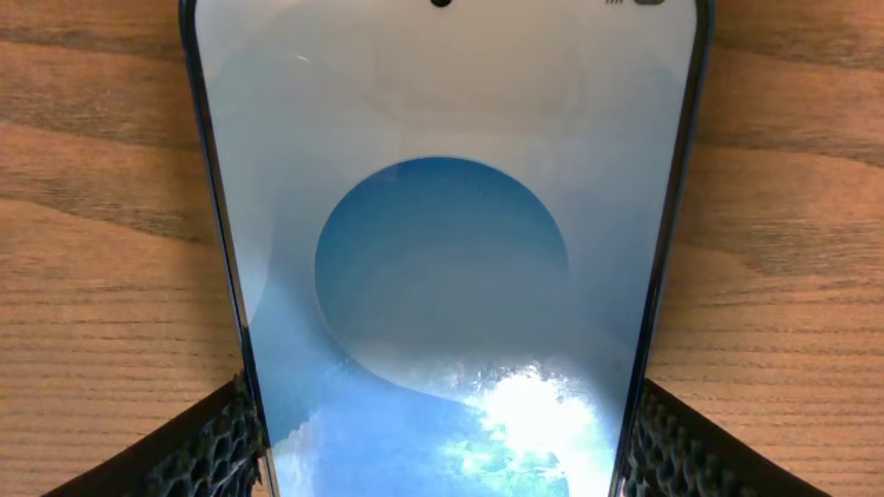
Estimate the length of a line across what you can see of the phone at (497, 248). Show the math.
Physical size: about 7.7 cm
Edge pixels: (224, 248), (666, 248)
Apparent size = 666 - 224 = 442 px
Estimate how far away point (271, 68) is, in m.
0.065
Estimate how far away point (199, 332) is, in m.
0.091
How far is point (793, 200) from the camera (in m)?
0.079
